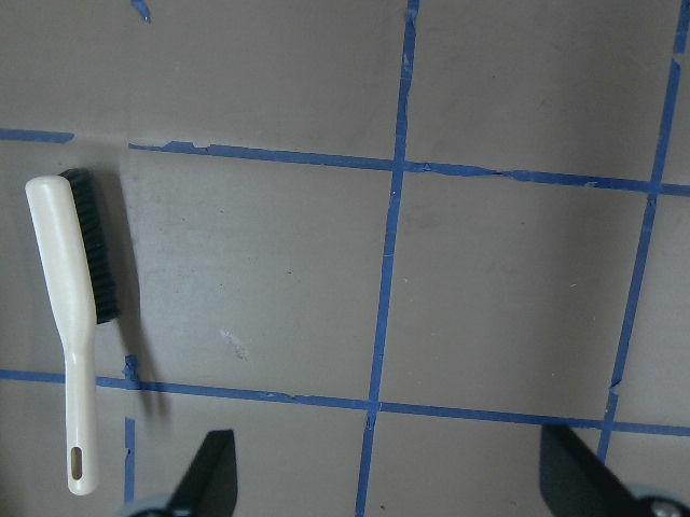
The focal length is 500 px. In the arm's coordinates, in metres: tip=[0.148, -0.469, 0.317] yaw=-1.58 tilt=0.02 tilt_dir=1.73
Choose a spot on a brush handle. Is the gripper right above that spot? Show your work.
Brush handle: at (49, 193)
Going straight down, the gripper lands at: (366, 280)
Offset right in the picture ≈ -0.265 m
Offset up in the picture ≈ 0.088 m
Picture right, in the arm's axes = (cos(yaw), sin(yaw)) = (cos(-1.58), sin(-1.58)) = (-0.009, -1.000)
Picture up, in the arm's axes = (-sin(yaw), cos(yaw)) = (1.000, -0.009)
Move = offset right · picture right + offset up · picture up = -0.265 · (-0.009, -1.000) + 0.088 · (1.000, -0.009) = (0.090, 0.264) m
Goal = tip + move = (0.148, -0.469) + (0.090, 0.264) = (0.238, -0.205) m
Distance to move = √(0.090² + 0.264²) = 0.279 m
Lined up (within 0.02 m)? 0.279 ≥ 0.02, so no
